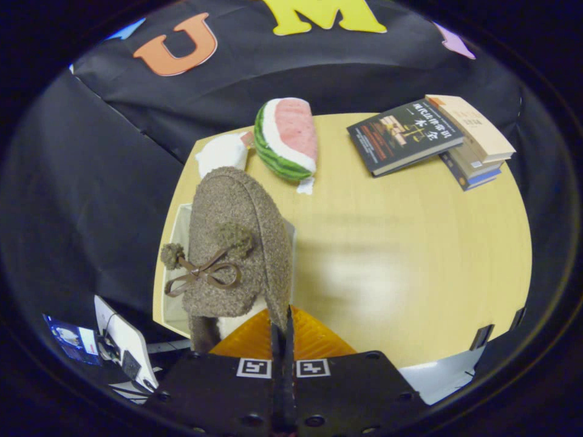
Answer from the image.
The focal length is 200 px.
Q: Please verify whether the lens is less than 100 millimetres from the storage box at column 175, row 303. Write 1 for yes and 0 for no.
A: 0
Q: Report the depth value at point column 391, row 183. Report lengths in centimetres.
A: It's about 41.2 centimetres away.
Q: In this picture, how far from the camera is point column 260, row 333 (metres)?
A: It's 0.098 metres away.
